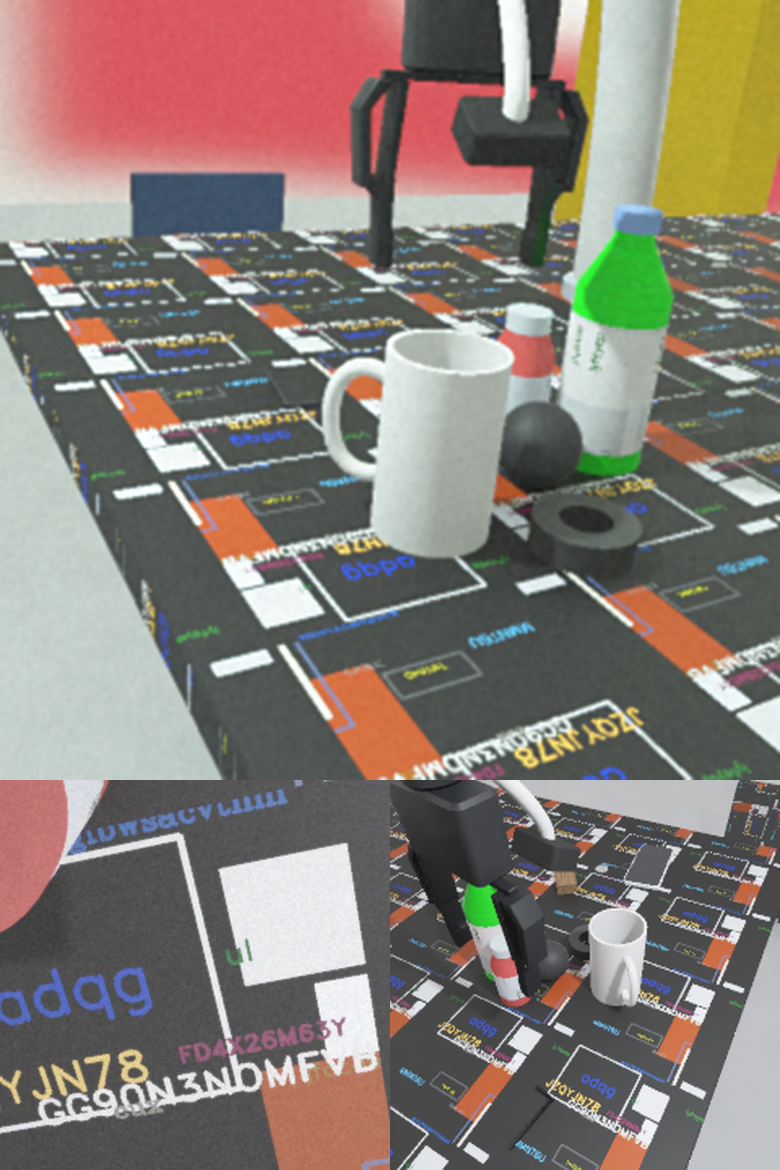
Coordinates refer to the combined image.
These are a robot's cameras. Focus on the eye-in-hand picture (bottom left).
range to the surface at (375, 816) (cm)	21.1
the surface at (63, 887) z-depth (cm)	22.2
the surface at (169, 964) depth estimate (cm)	22.9
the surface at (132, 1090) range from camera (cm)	24.6
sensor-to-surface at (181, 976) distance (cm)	23.0
